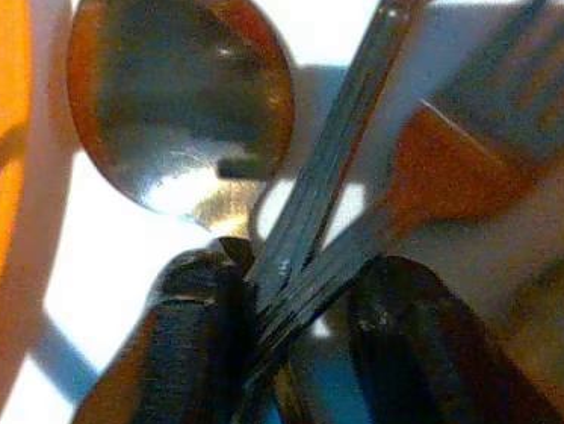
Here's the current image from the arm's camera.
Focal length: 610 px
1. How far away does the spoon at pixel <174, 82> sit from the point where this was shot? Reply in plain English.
Depth: 0.105 m.
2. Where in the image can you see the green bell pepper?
I can't answer that: there isn't a green bell pepper in the photo.
